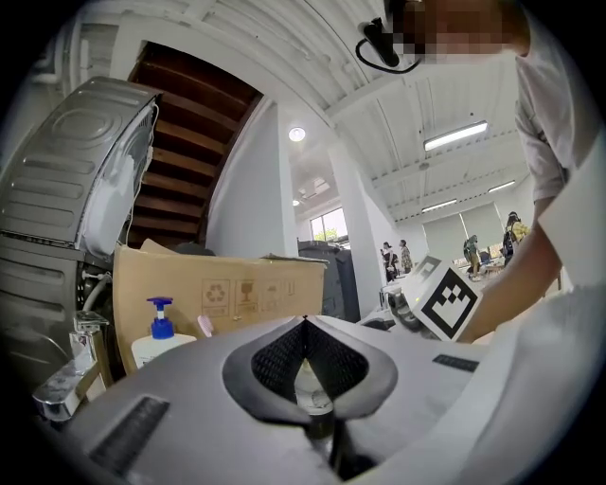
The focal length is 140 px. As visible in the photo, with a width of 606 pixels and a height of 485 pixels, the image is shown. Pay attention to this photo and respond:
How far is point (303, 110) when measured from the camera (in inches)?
47.67

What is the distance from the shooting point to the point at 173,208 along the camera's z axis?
1.418 metres

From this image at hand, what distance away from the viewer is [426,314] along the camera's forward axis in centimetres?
10.0

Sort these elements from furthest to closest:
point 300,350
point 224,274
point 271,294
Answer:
point 271,294
point 224,274
point 300,350

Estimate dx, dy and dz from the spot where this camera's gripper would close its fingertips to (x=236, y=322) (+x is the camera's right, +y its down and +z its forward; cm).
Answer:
(-13.9, 10.4, 13.1)

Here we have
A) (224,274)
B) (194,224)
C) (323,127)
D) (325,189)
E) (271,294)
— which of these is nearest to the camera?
(224,274)

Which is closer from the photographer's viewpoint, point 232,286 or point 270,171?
point 232,286

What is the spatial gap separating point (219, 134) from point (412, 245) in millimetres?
6085

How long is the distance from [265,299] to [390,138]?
2.810 m

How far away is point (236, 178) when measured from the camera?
144.5 centimetres

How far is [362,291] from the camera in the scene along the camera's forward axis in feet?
4.090

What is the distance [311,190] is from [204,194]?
1918 millimetres

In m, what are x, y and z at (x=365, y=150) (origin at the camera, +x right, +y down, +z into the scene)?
(1.088, -1.609, 2.135)

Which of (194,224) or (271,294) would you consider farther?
(194,224)

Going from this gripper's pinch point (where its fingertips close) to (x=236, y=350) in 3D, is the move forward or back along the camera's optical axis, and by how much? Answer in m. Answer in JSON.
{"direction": "back", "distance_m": 0.054}

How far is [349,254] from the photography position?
161.6cm

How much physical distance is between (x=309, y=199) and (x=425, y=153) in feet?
8.610

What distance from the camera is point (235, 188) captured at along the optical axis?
140.5 centimetres

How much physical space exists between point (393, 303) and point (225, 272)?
0.278m

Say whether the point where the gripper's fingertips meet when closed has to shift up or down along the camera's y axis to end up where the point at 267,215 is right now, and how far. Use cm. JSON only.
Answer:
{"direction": "up", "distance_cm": 21.8}

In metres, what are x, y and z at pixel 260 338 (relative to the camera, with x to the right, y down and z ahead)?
(-0.024, 0.055, 0.070)

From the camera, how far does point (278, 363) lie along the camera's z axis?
0.071 meters

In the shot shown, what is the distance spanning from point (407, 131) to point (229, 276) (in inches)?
115.16

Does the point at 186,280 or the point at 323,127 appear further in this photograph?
the point at 323,127

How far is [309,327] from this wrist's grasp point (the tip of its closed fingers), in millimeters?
18

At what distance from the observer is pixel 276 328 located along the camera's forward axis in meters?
0.083

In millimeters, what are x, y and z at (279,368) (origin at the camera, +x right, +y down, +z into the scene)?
(-15, 79, 71)
